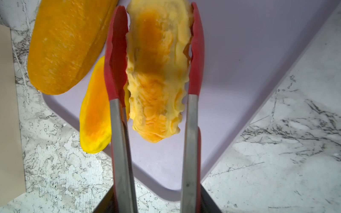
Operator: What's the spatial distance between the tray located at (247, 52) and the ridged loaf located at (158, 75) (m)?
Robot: That's roughly 0.117 m.
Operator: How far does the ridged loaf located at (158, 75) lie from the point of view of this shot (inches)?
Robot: 4.5 in from the camera.
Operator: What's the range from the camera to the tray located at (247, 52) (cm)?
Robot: Estimated at 17.2 cm.
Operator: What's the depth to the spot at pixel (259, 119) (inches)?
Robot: It's 7.1 in away.
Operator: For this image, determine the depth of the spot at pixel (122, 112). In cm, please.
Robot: I'd estimate 7.9 cm.
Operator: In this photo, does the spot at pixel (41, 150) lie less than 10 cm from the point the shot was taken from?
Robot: No.
